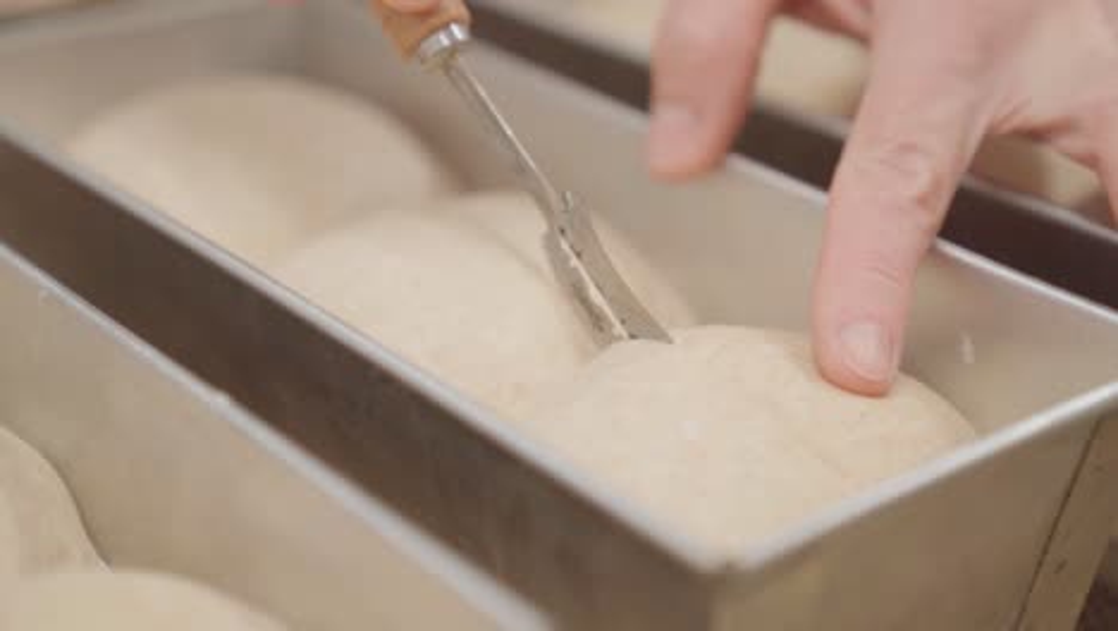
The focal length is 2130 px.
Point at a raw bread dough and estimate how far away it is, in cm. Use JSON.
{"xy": [739, 433], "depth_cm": 44.8}
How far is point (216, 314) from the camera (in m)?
0.485
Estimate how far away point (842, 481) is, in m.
0.445
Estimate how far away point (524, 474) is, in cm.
40.9
